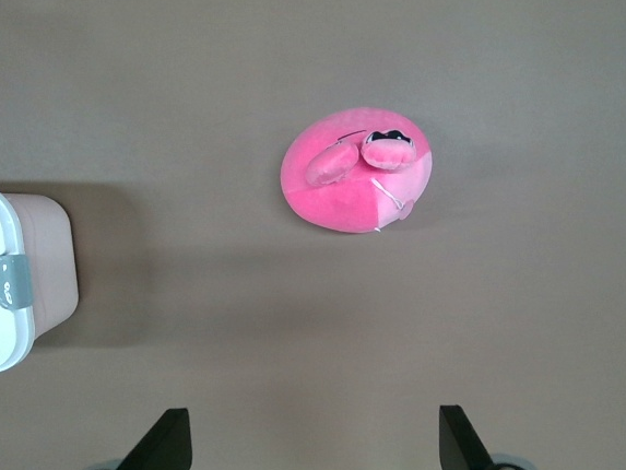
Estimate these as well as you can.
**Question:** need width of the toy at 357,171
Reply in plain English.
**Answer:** About 18 cm.

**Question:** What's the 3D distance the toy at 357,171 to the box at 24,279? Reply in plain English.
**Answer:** approx 40 cm

